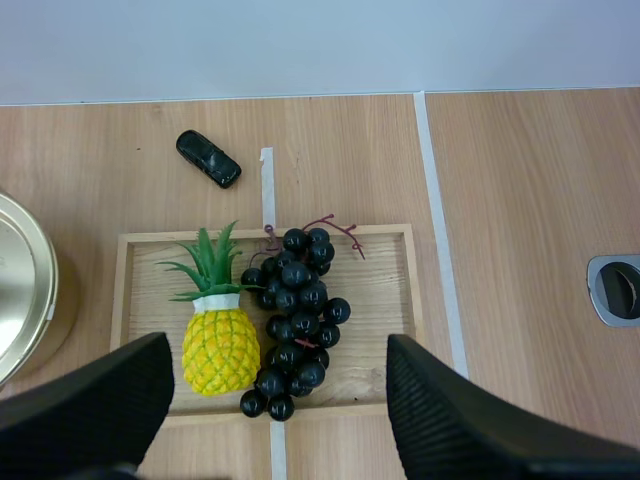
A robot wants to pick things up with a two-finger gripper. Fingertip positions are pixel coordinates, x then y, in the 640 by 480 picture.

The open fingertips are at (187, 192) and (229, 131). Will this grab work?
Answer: Yes

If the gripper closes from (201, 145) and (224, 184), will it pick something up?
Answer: No

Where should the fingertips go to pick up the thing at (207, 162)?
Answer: [[192, 179], [226, 145]]

